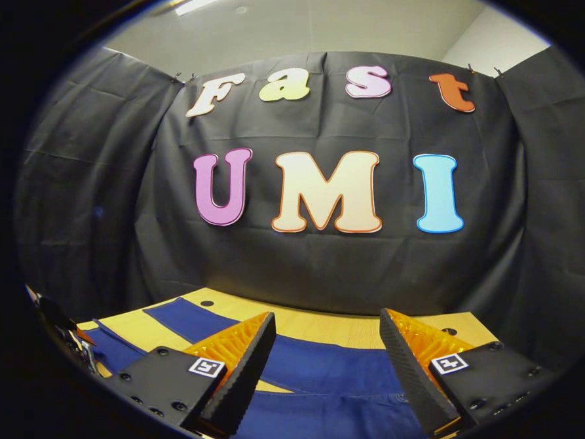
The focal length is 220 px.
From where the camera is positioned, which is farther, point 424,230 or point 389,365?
point 424,230

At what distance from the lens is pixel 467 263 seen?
1.757 feet

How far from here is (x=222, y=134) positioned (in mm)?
809

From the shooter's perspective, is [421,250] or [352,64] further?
[352,64]

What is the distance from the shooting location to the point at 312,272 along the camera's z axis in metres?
0.663

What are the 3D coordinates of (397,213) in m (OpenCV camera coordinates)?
(0.335, -0.023, 0.606)

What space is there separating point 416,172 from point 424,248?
29.6 centimetres

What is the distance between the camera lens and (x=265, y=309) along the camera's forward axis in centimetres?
68.2

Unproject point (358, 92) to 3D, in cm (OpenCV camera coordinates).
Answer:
(24.7, -60.8, 69.6)

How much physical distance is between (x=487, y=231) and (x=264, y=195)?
83.6cm

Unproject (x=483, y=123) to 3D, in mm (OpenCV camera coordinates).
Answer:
(810, -499, 528)

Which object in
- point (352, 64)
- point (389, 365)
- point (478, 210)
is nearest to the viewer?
point (389, 365)

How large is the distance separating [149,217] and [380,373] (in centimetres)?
115.1

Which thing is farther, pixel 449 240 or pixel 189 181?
pixel 189 181

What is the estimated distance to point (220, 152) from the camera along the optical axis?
0.792 meters

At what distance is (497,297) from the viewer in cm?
49.5

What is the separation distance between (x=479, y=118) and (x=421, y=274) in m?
0.832

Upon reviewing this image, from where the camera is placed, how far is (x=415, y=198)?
0.595 metres

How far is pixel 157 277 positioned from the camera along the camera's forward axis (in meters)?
0.872

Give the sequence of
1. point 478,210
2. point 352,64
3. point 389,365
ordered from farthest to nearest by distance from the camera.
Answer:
point 352,64 > point 478,210 > point 389,365

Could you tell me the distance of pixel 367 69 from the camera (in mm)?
702

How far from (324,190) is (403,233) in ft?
0.989

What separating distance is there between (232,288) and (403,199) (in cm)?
72.9
